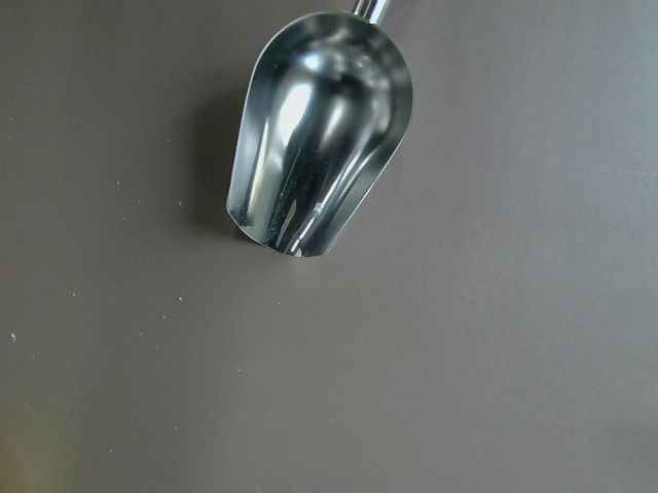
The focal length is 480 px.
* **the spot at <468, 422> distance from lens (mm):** 325
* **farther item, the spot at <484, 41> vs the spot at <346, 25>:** spot at <484, 41>
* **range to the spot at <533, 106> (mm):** 327
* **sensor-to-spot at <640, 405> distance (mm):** 328
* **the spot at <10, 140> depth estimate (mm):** 316
